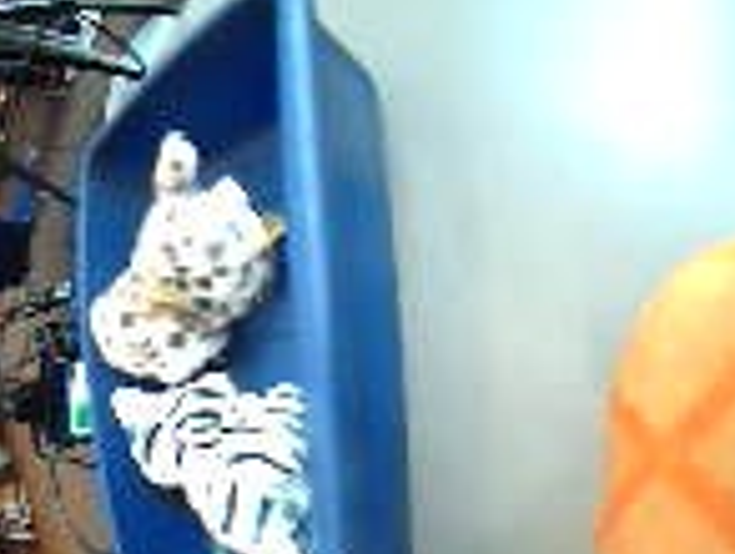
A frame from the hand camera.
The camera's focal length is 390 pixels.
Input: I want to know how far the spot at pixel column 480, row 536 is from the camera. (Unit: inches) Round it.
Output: Its depth is about 7 in.
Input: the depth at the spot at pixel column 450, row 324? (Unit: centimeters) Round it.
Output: 21 cm, roughly.
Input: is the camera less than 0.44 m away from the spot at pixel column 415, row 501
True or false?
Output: true
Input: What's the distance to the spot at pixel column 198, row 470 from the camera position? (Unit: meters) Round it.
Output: About 0.18 m from the camera.
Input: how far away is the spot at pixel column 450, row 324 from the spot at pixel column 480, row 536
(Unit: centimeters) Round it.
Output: approx 12 cm
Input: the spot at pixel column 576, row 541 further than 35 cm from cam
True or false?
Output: false
